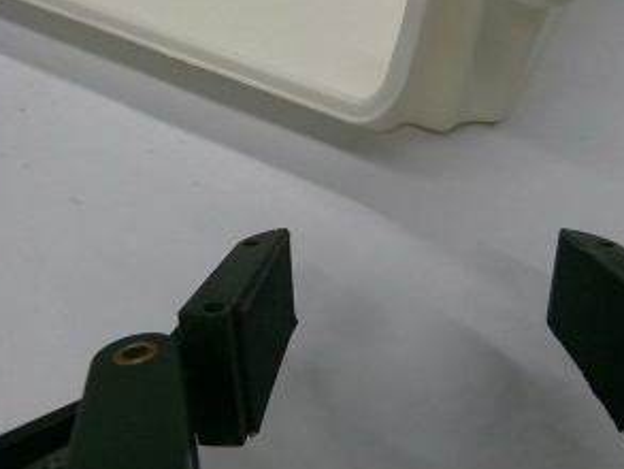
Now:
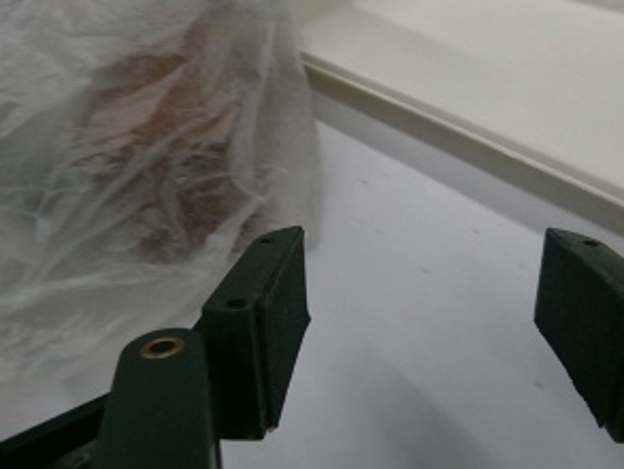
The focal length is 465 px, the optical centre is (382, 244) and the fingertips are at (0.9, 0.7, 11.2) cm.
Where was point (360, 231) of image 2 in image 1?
[3, 166]
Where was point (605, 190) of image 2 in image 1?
[266, 82]
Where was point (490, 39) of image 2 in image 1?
out of view
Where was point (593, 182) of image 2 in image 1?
[252, 74]
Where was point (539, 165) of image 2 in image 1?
[202, 63]
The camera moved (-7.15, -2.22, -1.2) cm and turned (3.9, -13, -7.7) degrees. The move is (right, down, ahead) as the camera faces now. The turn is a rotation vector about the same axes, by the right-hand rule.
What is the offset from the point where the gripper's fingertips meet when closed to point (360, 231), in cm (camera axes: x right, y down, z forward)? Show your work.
In image 1: (3, 166)
Lens distortion: small
Without the rotation = (3, 166) rotated by (-3.9, 13, 7.7) degrees = (165, 170)
Shift in x = 165 − 360 = -195 px
Pixels from centre = 165 − 382 = -217 px
Depth = (focal length × move right − pixels from centre × move ahead) ÷ shift = (465 × (-7.15) − (-217) × (-1.2)) ÷ (-195) = (-3324.75 − 260.4) ÷ (-195) = -3585.15 ÷ (-195) = 18.4 cm
Right of the camera = (x − centre x) × depth ÷ focal length = (360 − 382) × 18.4 ÷ 465 = -0.9 cm
Down from the camera = (y − centre y) × depth ÷ focal length = (231 − 244) × 18.4 ÷ 465 = -0.5 cm
From the fingertips = (right, down, depth) − fingertips = (-0.9, -0.5, 18.4) − (0.9, 0.7, 11.2) = (-1.8, -1.2, 7.2) cm
Between the fingers? no
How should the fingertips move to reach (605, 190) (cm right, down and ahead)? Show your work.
In image 1: (266, 82)
Lens distortion: small
Without the rotation = (266, 82) rotated by (-3.9, 13, 7.7) degrees = (394, 114)
Shift in x = 394 − 605 = -211 px
Pixels from centre = 394 − 382 = 12 px
Depth = (focal length × move right − pixels from centre × move ahead) ÷ shift = (465 × (-7.15) − 12 × (-1.2)) ÷ (-211) = (-3324.75 − (-14.4)) ÷ (-211) = -3310.35 ÷ (-211) = 15.7 cm
Right of the camera = (x − centre x) × depth ÷ focal length = (605 − 382) × 15.7 ÷ 465 = 7.5 cm
Down from the camera = (y − centre y) × depth ÷ focal length = (190 − 244) × 15.7 ÷ 465 = -1.8 cm
From the fingertips = (right, down, depth) − fingertips = (7.5, -1.8, 15.7) − (0.9, 0.7, 11.2) = (6.6, -2.5, 4.5) cm
Between the fingers? no
